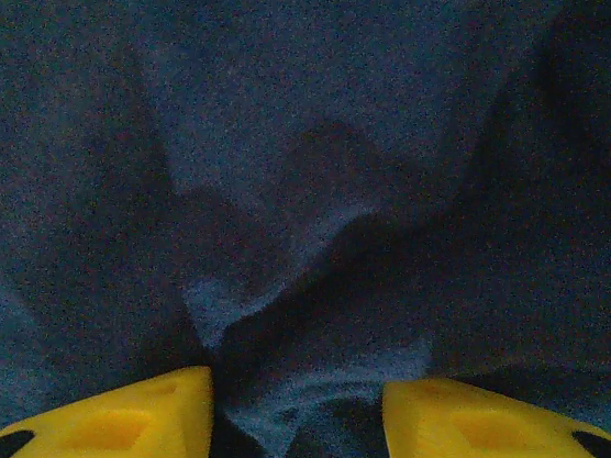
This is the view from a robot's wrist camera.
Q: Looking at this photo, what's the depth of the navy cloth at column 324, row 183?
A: Maybe 3.1 inches.
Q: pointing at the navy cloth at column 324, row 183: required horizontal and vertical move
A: Shift it 0.2 inches to the right and 1.8 inches up.
